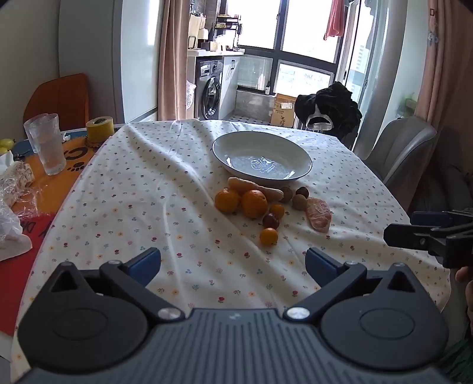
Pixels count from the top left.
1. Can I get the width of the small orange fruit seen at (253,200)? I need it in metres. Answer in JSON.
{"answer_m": 0.039}
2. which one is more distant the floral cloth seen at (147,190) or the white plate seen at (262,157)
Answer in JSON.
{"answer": "white plate"}
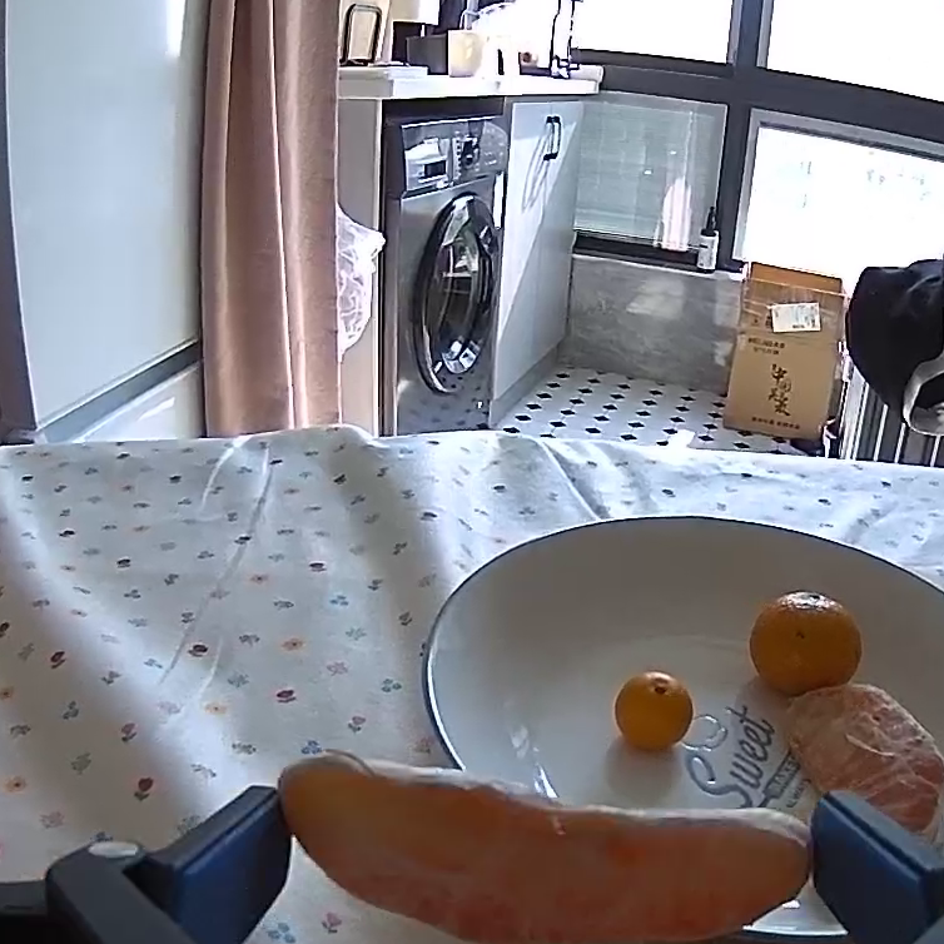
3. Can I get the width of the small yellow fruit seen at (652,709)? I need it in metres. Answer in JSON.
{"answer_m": 0.026}
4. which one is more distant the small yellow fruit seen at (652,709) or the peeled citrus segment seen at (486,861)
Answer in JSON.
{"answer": "small yellow fruit"}
